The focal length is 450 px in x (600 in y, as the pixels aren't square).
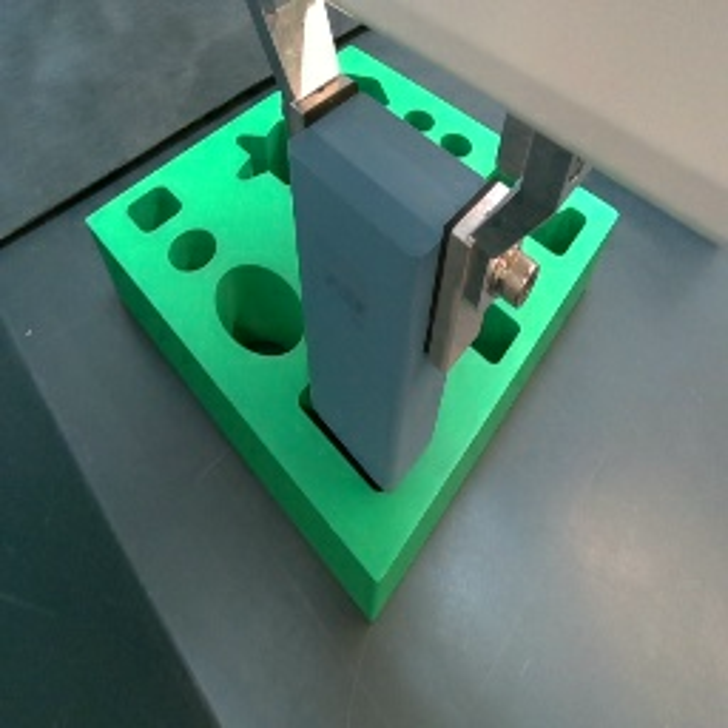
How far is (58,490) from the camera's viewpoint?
0.677ft

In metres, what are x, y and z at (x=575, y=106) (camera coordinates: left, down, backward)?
(-0.031, -0.028, -0.063)

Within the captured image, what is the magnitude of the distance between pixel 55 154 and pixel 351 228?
12.52 inches

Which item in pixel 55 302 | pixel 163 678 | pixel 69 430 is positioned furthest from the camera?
pixel 55 302

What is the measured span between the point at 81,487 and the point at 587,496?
0.873 ft

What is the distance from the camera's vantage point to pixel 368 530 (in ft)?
0.580

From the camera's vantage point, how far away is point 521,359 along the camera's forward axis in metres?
0.217

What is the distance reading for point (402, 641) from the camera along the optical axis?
20.4 cm

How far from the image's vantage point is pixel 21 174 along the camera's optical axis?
1.034 ft

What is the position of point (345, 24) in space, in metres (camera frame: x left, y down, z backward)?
(0.010, -0.266, -0.456)

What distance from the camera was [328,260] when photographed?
0.429 feet

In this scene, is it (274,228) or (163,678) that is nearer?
(163,678)

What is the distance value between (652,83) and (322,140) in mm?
83

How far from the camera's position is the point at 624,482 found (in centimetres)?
24.2

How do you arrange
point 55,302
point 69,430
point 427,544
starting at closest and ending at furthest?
point 427,544, point 69,430, point 55,302

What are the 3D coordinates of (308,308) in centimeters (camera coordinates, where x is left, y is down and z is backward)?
(1.6, -1.5, -15.4)

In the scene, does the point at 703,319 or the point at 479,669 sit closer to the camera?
the point at 479,669

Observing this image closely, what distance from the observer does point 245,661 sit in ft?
0.652

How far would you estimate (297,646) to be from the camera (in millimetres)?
202

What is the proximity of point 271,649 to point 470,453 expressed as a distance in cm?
11.4

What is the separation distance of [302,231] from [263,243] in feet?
0.401

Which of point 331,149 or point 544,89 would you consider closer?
point 544,89

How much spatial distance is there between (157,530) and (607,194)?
37.1 centimetres
